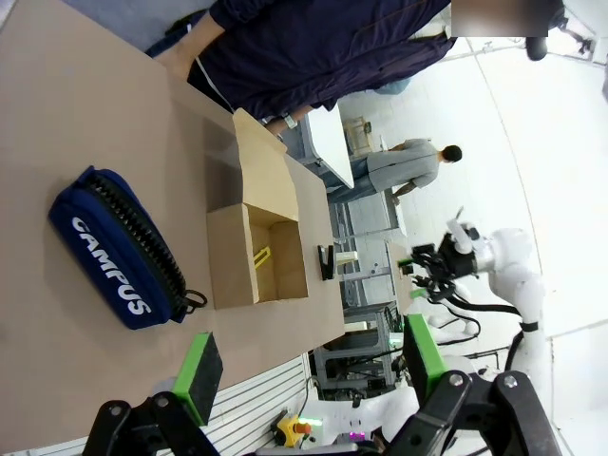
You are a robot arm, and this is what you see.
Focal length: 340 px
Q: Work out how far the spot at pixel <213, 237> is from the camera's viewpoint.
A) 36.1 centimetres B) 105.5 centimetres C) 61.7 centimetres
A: C)
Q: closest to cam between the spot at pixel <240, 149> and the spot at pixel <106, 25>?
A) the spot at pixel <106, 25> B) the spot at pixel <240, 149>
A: B)
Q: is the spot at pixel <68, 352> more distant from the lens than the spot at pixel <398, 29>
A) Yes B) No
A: B)
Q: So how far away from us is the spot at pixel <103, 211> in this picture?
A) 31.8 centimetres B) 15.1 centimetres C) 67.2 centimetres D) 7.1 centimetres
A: A)
